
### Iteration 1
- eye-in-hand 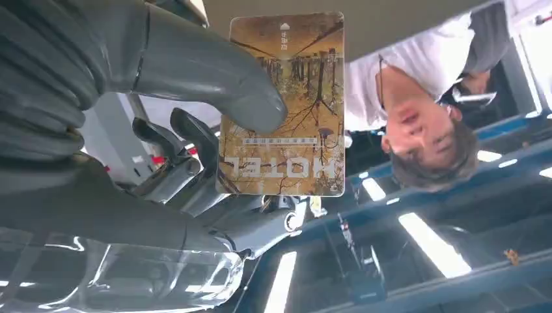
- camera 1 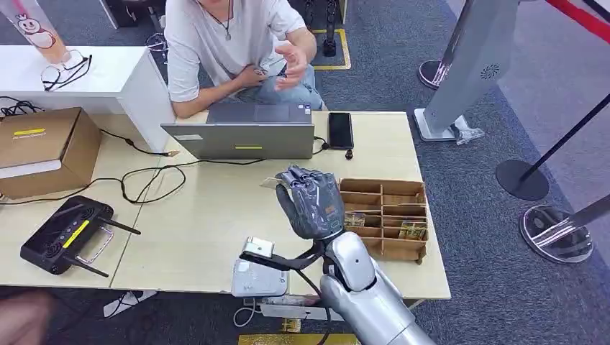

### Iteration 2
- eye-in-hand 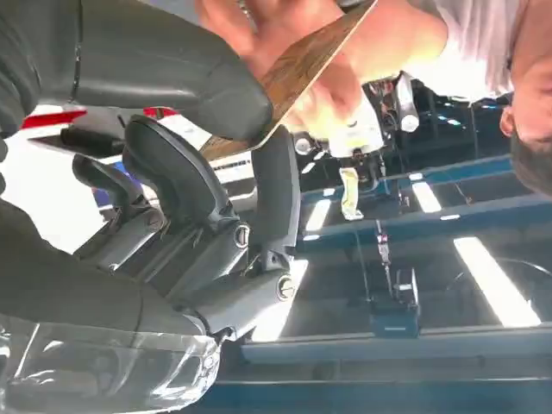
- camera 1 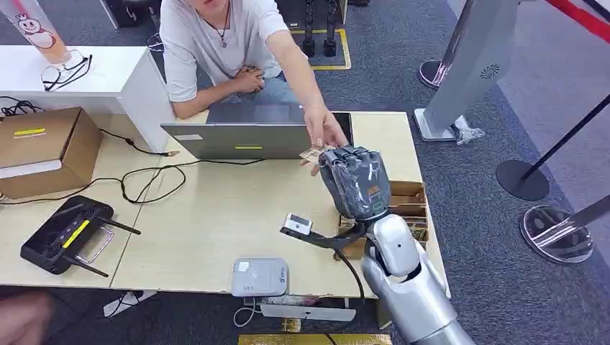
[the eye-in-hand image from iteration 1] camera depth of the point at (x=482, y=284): 7.2 feet.
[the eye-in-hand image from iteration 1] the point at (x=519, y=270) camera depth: 7.1 feet.
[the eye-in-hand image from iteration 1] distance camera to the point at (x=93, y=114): 4.1 feet.
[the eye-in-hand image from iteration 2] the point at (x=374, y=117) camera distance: 6.4 feet.
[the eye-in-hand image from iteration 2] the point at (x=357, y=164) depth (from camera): 6.8 feet.
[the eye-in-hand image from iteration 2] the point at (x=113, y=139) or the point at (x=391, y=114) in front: The point at (x=113, y=139).
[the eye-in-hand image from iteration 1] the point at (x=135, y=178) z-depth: 4.2 feet.
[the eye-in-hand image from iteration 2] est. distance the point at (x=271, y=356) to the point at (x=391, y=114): 5.9 feet.
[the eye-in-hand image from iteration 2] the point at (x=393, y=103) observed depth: 6.5 feet.
